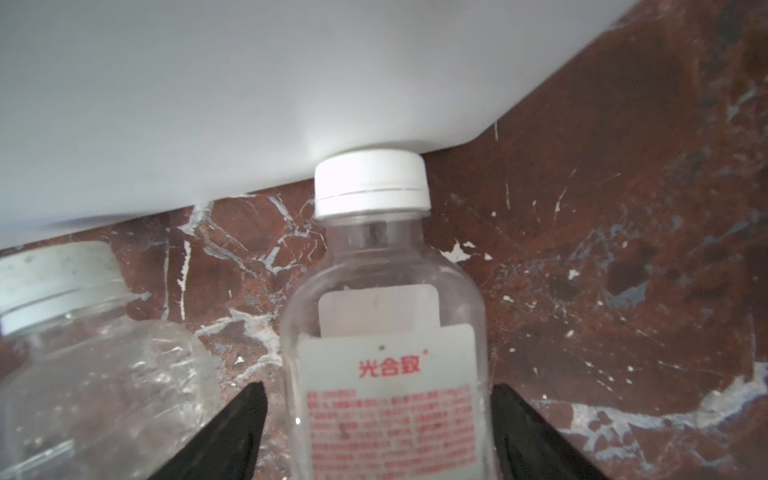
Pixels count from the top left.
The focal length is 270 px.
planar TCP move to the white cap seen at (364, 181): left 0.1 inches, up 2.6 inches
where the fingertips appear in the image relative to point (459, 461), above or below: above
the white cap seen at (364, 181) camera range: 3.2 inches
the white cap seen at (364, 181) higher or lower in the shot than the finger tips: higher
